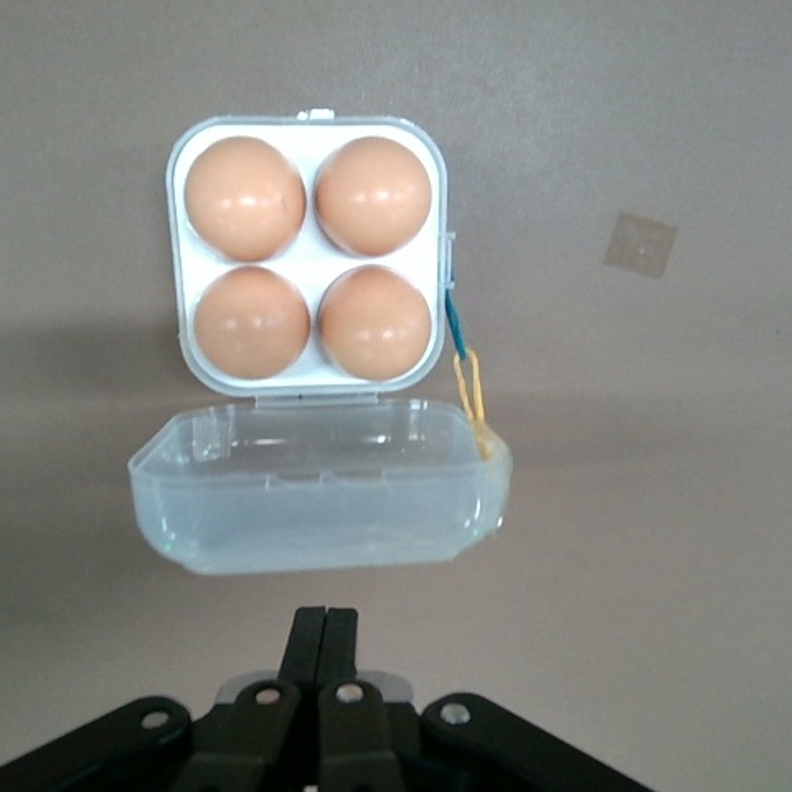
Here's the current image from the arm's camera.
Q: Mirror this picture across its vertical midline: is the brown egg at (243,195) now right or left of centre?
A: Right
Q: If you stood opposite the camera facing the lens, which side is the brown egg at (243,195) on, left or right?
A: Right
